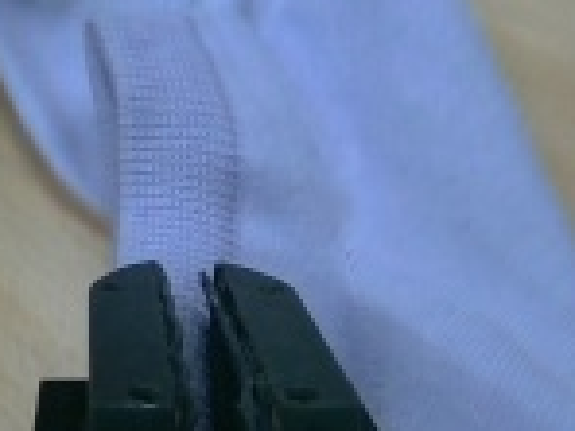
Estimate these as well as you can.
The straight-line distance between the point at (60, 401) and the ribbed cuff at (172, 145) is 39 millimetres.
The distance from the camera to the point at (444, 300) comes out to 104 millimetres.
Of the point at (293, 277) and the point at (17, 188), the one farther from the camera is the point at (17, 188).
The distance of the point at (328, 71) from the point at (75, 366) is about 59 millimetres.
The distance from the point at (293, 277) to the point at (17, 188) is 60 millimetres.
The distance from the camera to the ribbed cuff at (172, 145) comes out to 108 millimetres.
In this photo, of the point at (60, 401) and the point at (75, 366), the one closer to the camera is the point at (60, 401).
